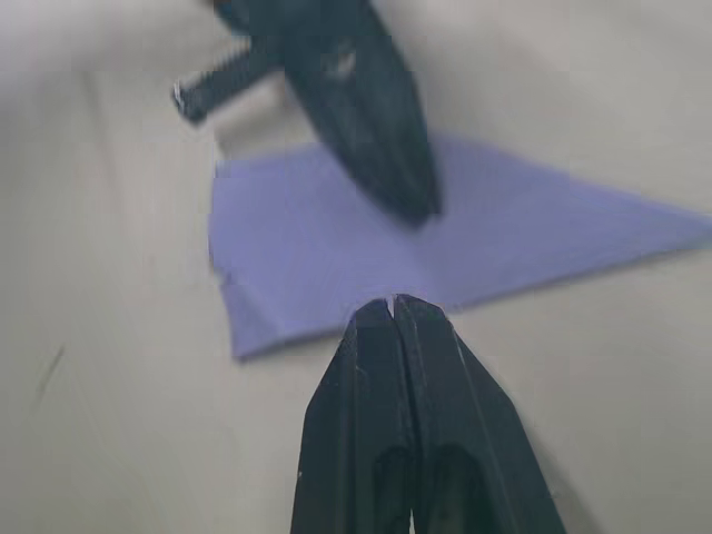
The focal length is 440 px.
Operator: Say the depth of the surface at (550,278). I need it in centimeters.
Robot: 12.5
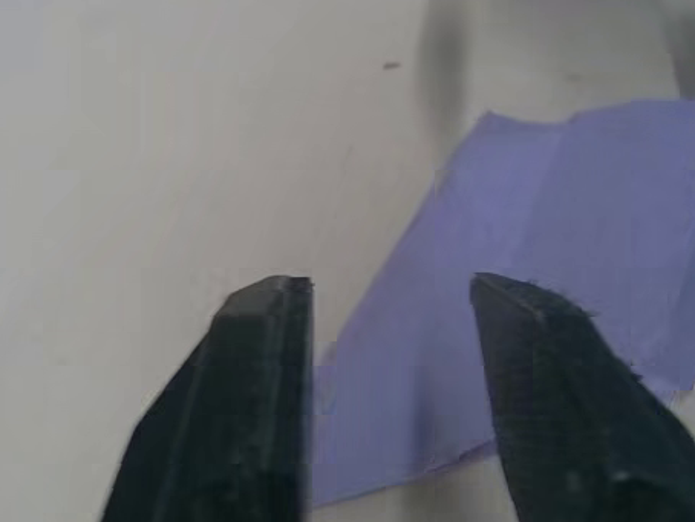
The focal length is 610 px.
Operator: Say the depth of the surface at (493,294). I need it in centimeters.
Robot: 8.9
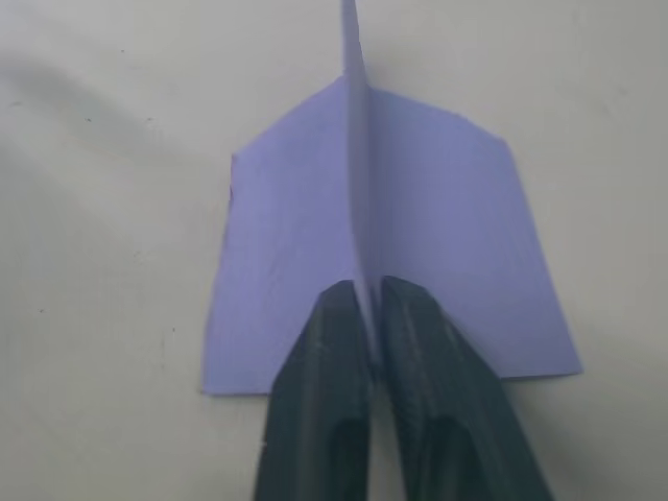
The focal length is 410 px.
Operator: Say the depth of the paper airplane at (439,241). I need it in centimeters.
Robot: 11.0
